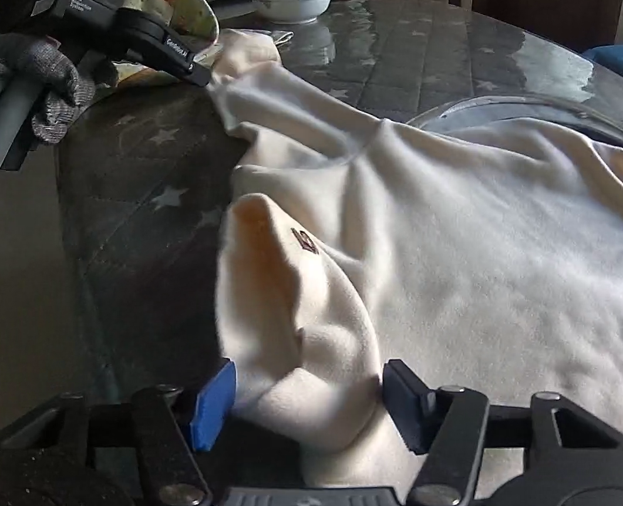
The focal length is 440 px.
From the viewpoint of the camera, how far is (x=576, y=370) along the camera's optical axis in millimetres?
164

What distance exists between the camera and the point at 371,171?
0.870ft

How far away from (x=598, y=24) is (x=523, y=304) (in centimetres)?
221.0

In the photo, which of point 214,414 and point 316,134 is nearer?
point 214,414

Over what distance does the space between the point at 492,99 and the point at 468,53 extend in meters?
0.149

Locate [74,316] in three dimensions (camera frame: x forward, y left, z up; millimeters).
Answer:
(206, 126, -33)

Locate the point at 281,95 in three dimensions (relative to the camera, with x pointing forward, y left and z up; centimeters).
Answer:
(34.8, 2.5, 13.2)

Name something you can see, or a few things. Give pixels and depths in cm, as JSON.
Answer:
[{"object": "quilted grey table", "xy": [427, 44], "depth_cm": 50.0}, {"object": "cream shirt", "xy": [485, 256], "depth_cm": 21.8}]

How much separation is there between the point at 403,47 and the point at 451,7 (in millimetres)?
319

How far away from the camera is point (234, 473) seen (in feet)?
0.482

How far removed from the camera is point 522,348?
0.175 metres

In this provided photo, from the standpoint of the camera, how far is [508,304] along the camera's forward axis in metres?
0.194

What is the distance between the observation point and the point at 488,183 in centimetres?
26.6

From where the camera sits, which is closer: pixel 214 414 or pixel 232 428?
pixel 214 414

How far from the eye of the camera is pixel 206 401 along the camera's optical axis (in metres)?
0.095

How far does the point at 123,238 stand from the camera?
248 mm

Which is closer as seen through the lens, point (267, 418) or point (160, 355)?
point (267, 418)

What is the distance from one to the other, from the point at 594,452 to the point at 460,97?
38.4 cm
